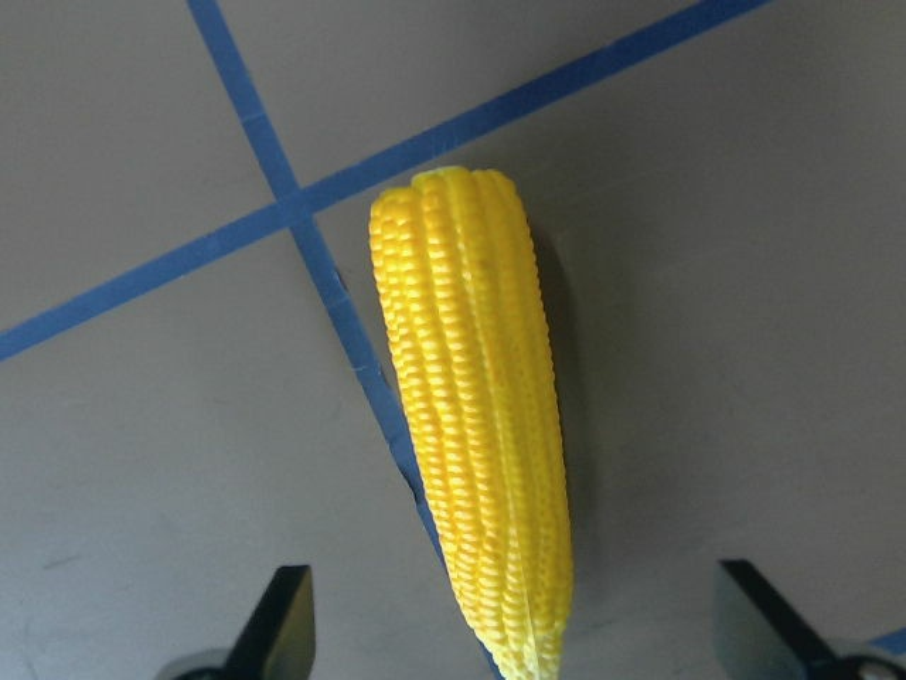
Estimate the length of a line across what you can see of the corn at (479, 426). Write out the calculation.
True size ≈ 4.6 cm
Endpoints: (413, 440), (556, 412)
Size in pixels = sqrt((556 - 413)^2 + (440 - 412)^2) = 146 px
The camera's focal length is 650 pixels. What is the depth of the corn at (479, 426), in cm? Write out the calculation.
Distance = focal length * true size / size in pixels = 650 * 4.6 / 146 = 20.5 cm
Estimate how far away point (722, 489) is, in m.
0.240
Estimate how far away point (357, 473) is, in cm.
24.7
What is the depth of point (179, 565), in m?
0.255
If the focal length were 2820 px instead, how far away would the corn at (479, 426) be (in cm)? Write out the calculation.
Distance = focal length * true size / size in pixels = 2820 * 4.6 / 146 = 88.8 cm
